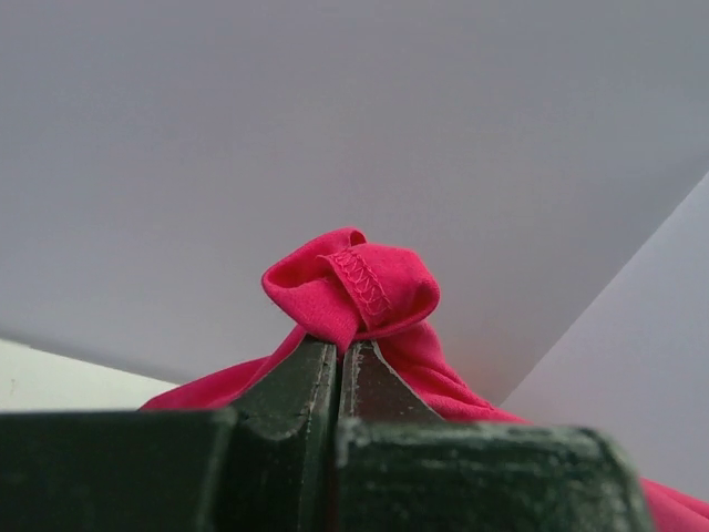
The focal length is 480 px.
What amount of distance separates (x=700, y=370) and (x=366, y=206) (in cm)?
68.5

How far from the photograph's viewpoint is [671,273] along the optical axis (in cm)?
94.8

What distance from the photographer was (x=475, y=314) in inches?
38.89

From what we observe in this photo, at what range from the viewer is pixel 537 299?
1.008m

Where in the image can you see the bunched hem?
(352, 286)

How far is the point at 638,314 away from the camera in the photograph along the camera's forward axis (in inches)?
38.32

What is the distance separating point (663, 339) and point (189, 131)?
935 mm

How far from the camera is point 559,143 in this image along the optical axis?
2.680ft

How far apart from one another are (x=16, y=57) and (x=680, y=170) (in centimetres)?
109.6

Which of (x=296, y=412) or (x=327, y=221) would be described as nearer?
(x=296, y=412)

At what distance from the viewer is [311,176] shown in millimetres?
750

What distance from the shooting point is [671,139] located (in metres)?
0.868

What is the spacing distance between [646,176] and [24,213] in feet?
3.452

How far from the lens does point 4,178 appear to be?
2.142 feet

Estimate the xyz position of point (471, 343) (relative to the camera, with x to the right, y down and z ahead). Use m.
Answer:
(0.254, 0.167, 1.031)

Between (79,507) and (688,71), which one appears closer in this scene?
(79,507)

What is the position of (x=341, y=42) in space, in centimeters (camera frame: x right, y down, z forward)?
(-1.7, -30.3, 65.2)

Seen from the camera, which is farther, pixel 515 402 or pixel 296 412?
pixel 515 402
